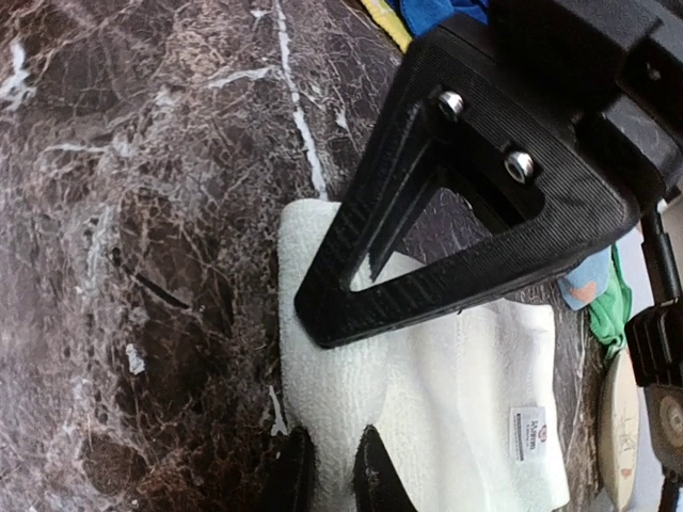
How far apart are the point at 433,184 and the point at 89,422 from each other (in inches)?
4.68

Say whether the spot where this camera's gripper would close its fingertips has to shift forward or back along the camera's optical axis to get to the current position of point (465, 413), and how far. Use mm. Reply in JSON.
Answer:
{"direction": "forward", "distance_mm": 52}

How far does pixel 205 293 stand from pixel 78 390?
0.150 feet

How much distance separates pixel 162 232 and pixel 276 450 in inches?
2.88

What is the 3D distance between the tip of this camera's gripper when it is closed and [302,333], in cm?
3.3

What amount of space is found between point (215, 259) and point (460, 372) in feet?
0.377

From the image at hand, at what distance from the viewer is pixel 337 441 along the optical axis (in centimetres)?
8.1

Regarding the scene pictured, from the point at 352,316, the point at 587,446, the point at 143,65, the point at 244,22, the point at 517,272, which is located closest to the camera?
the point at 517,272

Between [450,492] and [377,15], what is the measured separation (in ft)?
0.940

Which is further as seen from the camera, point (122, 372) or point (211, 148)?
point (211, 148)

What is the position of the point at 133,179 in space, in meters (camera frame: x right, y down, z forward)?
(-0.059, -0.023, 0.096)

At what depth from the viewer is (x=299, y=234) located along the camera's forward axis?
4.14 inches

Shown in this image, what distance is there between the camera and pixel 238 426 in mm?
95

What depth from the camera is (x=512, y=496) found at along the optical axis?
0.476 feet

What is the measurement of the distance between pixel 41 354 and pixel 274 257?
0.077m

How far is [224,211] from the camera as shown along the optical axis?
0.370 ft

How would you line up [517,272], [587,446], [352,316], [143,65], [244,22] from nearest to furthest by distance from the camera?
[517,272], [352,316], [143,65], [244,22], [587,446]

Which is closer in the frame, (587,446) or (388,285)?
(388,285)

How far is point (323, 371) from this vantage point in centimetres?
8.9

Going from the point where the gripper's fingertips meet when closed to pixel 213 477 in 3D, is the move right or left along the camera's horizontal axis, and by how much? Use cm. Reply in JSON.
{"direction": "left", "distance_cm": 3.3}

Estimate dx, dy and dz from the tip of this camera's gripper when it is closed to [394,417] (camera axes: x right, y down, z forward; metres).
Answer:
(0.021, 0.004, 0.024)

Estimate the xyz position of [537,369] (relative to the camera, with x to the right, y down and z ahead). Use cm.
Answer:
(12.2, 6.7, 18.6)

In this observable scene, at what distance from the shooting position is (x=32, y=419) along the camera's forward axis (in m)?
0.062

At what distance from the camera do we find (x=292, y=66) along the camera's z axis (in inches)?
6.06

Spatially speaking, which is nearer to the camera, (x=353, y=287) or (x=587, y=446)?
(x=353, y=287)

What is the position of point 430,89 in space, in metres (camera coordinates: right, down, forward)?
(0.023, -0.038, 0.075)

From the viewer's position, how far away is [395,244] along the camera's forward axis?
0.363 ft
